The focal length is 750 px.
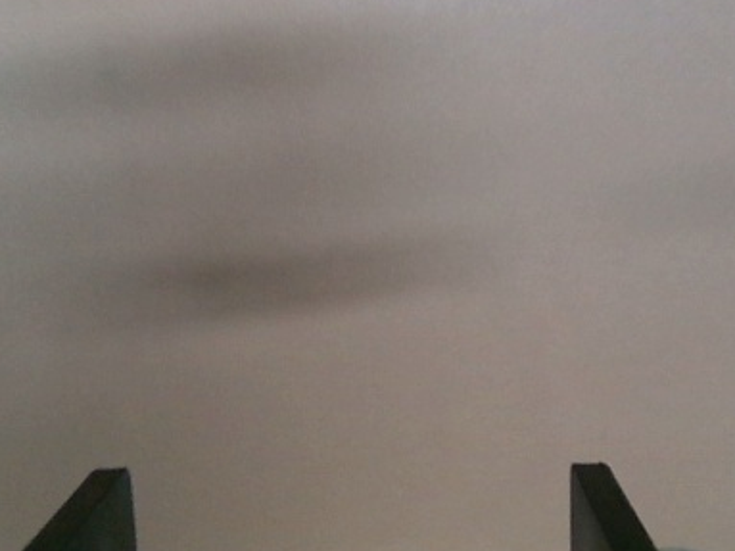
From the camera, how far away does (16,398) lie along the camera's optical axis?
394mm

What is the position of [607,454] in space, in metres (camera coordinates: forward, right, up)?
(0.402, 0.129, -0.095)

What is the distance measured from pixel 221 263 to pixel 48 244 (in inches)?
3.25

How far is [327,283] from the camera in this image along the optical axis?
36.6 centimetres

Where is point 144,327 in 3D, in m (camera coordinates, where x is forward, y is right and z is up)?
(0.377, -0.110, -0.025)

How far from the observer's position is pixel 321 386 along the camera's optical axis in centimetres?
38.8

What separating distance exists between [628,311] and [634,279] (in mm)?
18

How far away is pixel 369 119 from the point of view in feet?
1.097

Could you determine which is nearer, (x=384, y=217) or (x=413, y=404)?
(x=384, y=217)

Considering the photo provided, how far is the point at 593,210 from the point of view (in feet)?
1.145

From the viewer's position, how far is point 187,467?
0.409m

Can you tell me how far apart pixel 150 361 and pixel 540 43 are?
24.5 centimetres

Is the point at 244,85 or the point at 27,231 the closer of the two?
the point at 244,85

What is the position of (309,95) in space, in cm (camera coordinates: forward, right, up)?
(33.0, -2.6, 8.1)

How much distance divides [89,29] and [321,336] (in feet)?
0.586

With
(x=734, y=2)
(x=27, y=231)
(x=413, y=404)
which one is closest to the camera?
(x=734, y=2)

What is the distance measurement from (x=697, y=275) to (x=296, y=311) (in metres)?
0.199

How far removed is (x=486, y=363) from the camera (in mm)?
382

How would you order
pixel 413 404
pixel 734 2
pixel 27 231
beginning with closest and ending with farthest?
pixel 734 2
pixel 27 231
pixel 413 404

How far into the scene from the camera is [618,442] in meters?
0.399

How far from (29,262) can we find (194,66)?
12.7cm

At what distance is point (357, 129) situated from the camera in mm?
336

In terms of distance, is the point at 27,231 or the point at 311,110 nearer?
the point at 311,110
